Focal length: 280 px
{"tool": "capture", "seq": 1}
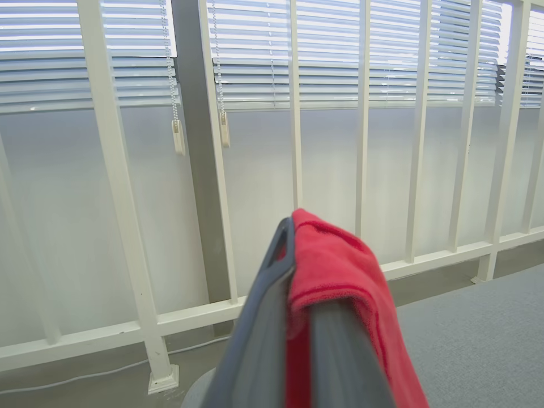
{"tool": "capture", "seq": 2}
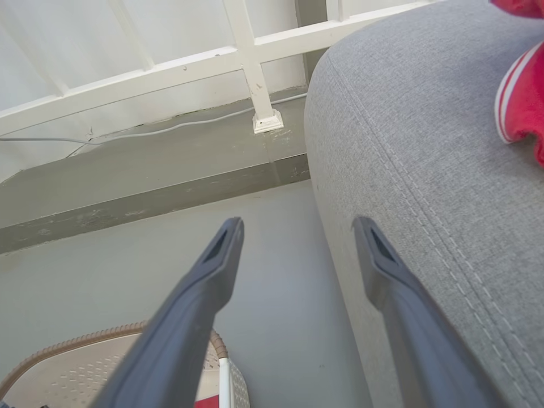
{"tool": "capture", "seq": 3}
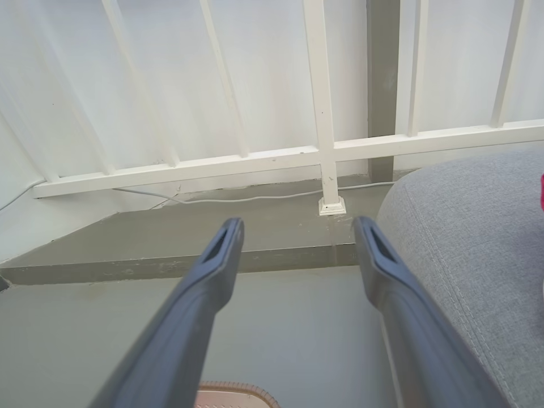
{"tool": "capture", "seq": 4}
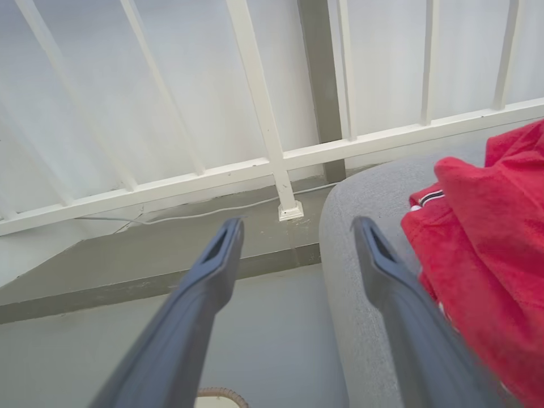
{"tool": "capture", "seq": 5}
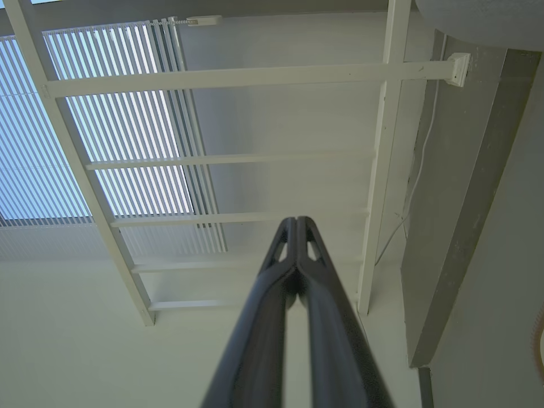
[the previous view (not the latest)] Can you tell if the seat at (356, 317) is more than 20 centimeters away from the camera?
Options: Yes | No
Yes
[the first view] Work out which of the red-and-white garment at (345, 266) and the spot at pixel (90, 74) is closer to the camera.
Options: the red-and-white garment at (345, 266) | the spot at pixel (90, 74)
the red-and-white garment at (345, 266)
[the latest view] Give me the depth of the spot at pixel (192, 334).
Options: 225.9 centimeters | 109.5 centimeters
109.5 centimeters
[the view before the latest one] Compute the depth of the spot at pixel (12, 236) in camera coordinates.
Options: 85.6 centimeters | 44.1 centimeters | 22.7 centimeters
85.6 centimeters
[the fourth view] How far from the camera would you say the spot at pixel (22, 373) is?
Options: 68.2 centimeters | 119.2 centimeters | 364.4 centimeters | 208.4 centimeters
68.2 centimeters
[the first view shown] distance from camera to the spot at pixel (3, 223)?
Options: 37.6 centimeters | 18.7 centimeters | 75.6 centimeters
75.6 centimeters
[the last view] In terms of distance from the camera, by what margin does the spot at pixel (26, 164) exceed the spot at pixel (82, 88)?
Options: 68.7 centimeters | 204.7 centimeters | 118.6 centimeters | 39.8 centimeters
39.8 centimeters
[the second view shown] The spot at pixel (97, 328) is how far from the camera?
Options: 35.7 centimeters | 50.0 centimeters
50.0 centimeters
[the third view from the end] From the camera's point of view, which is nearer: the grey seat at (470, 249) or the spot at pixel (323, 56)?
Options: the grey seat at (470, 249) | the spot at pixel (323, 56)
the grey seat at (470, 249)
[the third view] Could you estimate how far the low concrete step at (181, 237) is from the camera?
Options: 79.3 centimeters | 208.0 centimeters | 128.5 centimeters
79.3 centimeters
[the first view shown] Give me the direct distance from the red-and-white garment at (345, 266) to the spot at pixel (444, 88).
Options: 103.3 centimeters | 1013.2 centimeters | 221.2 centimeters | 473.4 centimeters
103.3 centimeters
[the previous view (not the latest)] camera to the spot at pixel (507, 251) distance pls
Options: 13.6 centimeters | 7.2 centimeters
13.6 centimeters
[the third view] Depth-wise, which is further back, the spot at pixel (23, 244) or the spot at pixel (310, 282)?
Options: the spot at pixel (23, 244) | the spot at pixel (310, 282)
the spot at pixel (23, 244)
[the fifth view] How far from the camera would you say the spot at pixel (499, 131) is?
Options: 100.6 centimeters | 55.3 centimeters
55.3 centimeters
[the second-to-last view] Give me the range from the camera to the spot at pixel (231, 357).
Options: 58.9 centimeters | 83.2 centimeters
58.9 centimeters
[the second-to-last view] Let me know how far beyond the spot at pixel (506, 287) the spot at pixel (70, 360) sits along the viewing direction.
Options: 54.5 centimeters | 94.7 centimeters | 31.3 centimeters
54.5 centimeters
